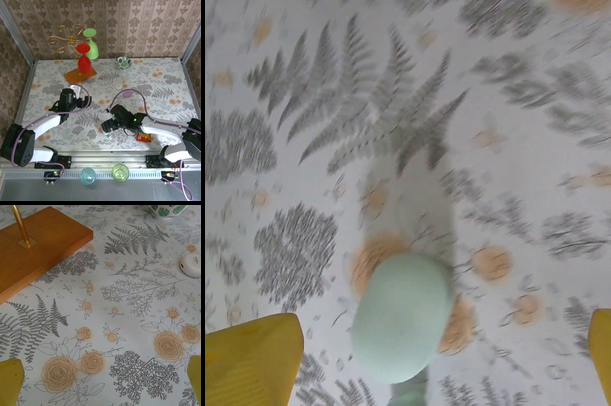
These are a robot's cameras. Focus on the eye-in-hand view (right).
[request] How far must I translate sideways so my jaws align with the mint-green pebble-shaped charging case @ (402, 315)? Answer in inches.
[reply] Left by 0.7 in
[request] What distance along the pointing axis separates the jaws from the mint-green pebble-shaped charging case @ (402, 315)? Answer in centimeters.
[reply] Approximately 4.3 cm
